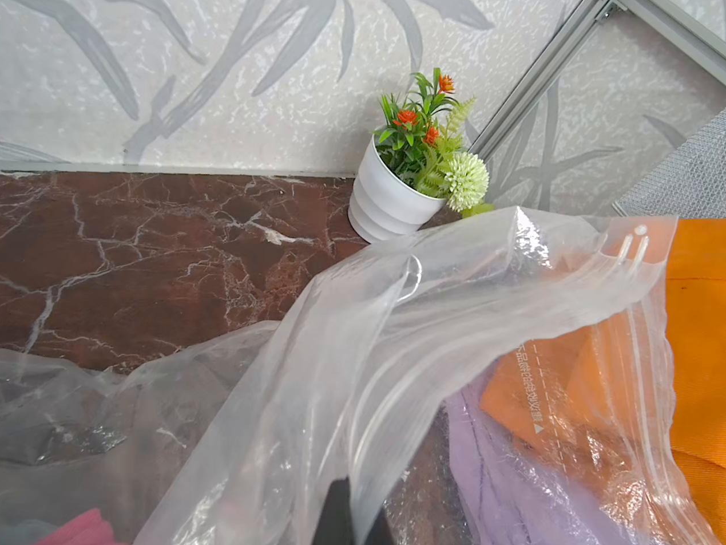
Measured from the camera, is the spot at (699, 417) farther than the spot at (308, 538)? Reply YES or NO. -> YES
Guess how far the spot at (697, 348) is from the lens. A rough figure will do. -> 32 cm
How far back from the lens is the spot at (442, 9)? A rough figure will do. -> 51 cm
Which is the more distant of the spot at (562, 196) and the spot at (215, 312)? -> the spot at (562, 196)
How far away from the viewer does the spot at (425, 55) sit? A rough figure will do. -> 55 cm
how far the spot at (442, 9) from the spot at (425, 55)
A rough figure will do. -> 6 cm
